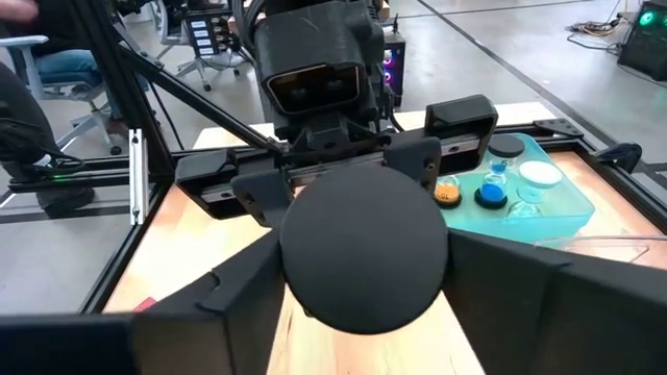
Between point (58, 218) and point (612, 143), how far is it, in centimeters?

308.1

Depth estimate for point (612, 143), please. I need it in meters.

2.033

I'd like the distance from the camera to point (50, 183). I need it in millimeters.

607

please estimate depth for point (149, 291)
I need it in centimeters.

42.7

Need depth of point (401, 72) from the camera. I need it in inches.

96.7

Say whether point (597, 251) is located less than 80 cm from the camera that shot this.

Yep

